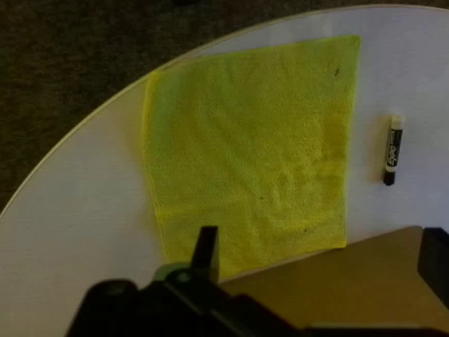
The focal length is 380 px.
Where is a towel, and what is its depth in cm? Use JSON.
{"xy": [253, 149], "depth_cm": 54.7}
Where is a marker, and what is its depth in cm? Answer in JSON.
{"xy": [394, 149], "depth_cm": 60.5}
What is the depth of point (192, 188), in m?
0.555
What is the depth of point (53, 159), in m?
0.505
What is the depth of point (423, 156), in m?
0.626
